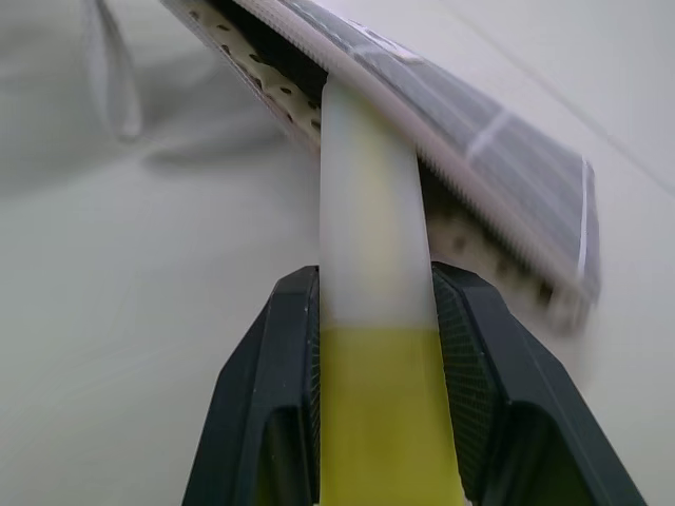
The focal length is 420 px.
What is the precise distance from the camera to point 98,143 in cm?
16.5

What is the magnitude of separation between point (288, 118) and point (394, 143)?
3.3 centimetres

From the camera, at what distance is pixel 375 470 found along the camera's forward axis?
72 mm

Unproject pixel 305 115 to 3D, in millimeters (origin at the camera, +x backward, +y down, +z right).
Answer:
(-112, -37, -7)

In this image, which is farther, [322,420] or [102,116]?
[102,116]

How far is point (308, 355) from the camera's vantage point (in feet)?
0.209

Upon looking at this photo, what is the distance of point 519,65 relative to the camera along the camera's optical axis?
0.858 feet

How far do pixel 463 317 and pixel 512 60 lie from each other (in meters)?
0.253

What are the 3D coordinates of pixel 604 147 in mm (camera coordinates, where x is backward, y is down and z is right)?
(-224, -57, 147)

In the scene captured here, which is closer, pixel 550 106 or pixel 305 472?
pixel 305 472

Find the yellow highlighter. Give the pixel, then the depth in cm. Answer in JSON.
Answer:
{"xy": [374, 316], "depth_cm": 8.1}

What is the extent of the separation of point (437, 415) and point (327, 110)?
7.5 centimetres

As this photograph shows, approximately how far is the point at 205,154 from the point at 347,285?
11.1 cm

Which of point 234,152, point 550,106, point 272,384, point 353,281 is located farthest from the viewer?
point 550,106

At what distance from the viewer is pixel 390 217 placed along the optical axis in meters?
0.093

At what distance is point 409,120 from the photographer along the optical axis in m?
0.097

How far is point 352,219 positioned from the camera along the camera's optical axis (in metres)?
0.092

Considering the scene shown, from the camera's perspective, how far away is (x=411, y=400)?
75 mm
